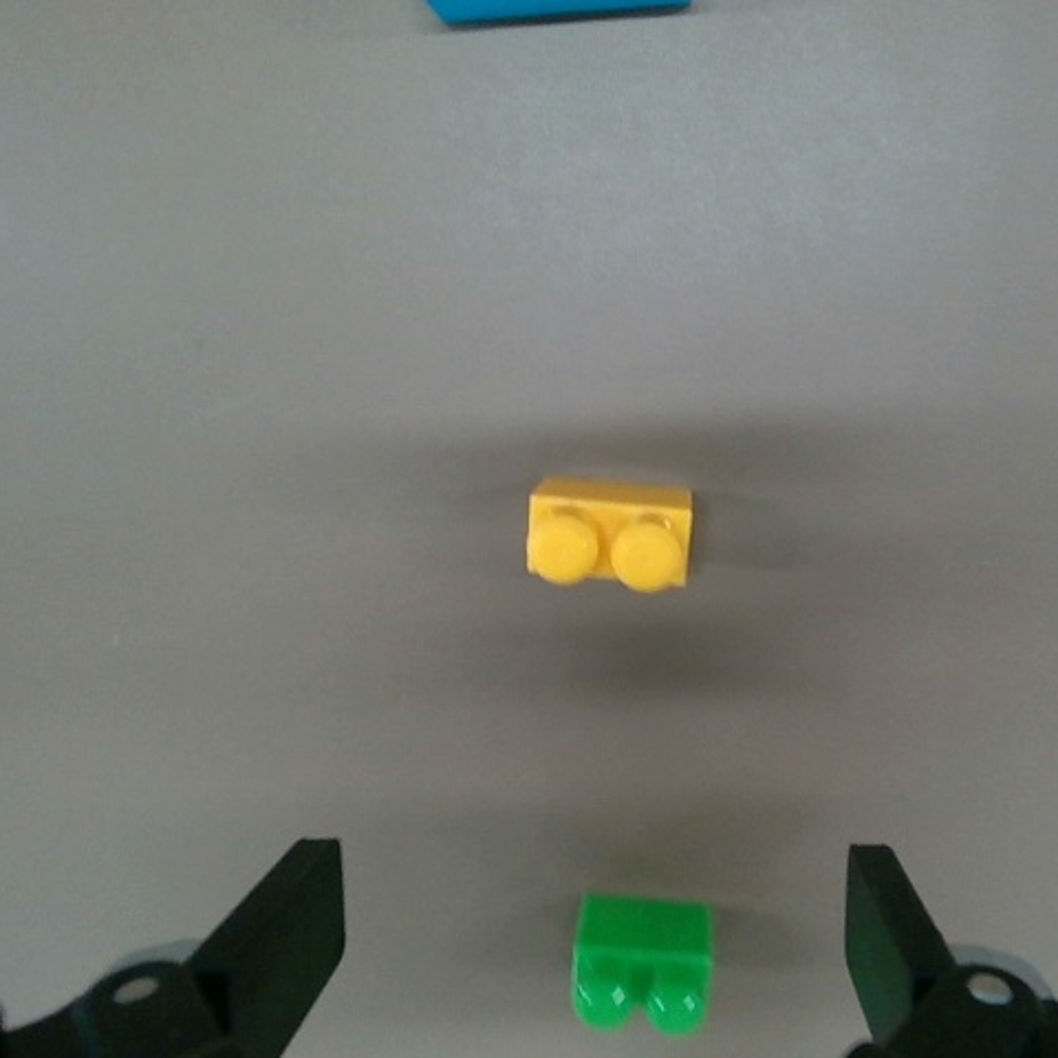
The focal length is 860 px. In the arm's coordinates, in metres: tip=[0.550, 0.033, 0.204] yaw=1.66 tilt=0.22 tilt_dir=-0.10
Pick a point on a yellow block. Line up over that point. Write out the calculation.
Yellow block: pixel (605, 530)
Spot straight below the gripper: (642, 574)
Error right in the picture ≈ -0.015 m
Error up in the picture ≈ 0.014 m
Picture right, in the arm's axes = (cos(yaw), sin(yaw)) = (cos(1.66), sin(1.66)) = (-0.089, 0.996)
Picture up, in the arm's axes = (-sin(yaw), cos(yaw)) = (-0.996, -0.089)
Move = error right * picture right + error up * picture up = -0.015 * (-0.089, 0.996) + 0.014 * (-0.996, -0.089) = (-0.013, -0.016) m
Goal = tip + move = (0.550, 0.033) + (-0.013, -0.016) = (0.537, 0.017) m
Distance to move = sqrt((-0.013)^2 + (-0.016)^2) = 0.021 m
Lined up to begin with (within 0.02 m)? 0.021 >= 0.02, so no
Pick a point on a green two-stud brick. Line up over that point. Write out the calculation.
Green two-stud brick: pixel (642, 953)
Spot straight below the gripper: (642, 574)
Error right in the picture ≈ -0.005 m
Error up in the picture ≈ -0.187 m
Picture right, in the arm's axes = (cos(yaw), sin(yaw)) = (cos(1.66), sin(1.66)) = (-0.089, 0.996)
Picture up, in the arm's axes = (-sin(yaw), cos(yaw)) = (-0.996, -0.089)
Move = error right * picture right + error up * picture up = -0.005 * (-0.089, 0.996) + (-0.187) * (-0.996, -0.089) = (0.187, 0.012) m
Goal = tip + move = (0.550, 0.033) + (0.187, 0.012) = (0.737, 0.045) m
Distance to move = sqrt(0.187^2 + 0.012^2) = 0.187 m
Lined up to begin with (within 0.02 m)? 0.187 >= 0.02, so no
